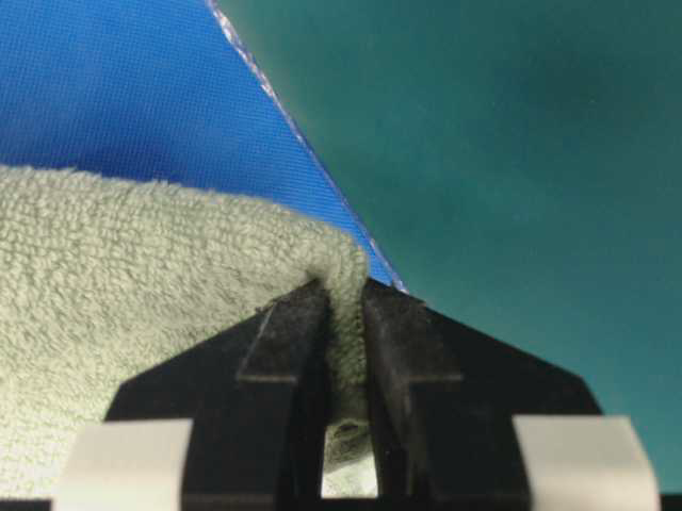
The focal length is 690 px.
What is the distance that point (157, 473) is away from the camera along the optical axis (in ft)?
0.244

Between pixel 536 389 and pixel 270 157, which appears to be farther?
pixel 270 157

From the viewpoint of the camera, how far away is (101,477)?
0.252 feet

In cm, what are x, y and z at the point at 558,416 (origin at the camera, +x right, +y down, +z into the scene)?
(2.8, 1.9, 8.9)

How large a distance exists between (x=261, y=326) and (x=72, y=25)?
16.0cm

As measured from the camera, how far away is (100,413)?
0.259 feet

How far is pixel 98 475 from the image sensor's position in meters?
0.077

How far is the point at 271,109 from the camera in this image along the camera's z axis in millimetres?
253

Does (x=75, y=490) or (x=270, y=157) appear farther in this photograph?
(x=270, y=157)

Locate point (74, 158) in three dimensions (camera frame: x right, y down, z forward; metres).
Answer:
(-0.085, -0.035, 0.224)

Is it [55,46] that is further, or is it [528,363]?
[55,46]

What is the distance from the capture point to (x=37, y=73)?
0.220 meters

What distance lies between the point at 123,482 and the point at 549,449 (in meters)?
0.052

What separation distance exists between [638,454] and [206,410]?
51mm

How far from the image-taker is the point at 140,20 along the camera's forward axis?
233mm

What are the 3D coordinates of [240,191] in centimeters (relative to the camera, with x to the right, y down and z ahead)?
(-3.4, -2.7, 24.7)

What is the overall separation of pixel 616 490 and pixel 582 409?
0.011 meters

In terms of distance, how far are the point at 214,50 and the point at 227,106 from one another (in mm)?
20

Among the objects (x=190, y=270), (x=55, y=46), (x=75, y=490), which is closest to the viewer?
(x=75, y=490)

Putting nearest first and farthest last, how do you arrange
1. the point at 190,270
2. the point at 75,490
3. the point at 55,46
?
the point at 75,490 < the point at 190,270 < the point at 55,46

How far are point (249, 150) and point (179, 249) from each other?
11.0cm

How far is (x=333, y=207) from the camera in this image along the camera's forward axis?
0.261 metres

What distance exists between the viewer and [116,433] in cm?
7.9
